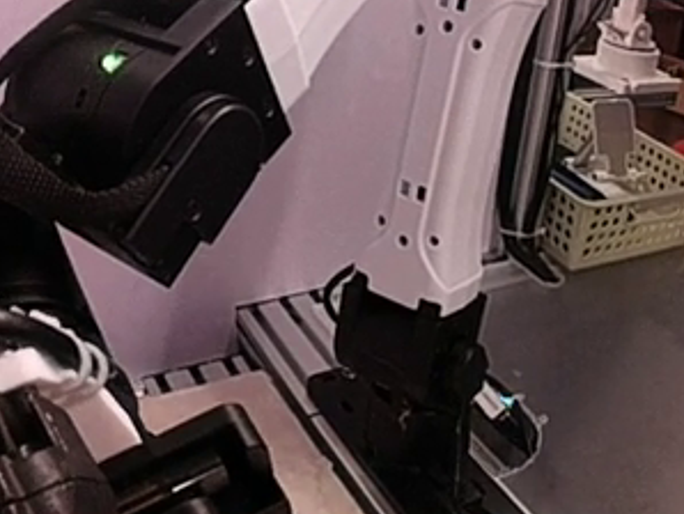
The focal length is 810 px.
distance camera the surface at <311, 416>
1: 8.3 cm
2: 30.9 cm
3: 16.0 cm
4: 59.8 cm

4

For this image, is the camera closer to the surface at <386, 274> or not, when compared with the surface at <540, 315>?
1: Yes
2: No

1

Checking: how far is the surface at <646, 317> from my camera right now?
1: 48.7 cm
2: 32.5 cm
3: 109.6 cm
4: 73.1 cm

4

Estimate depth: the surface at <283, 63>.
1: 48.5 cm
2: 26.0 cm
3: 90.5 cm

2

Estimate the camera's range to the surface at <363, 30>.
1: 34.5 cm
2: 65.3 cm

2

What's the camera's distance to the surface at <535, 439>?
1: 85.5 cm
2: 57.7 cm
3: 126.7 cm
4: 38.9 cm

2

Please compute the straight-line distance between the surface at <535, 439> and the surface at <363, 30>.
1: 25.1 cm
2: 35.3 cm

2

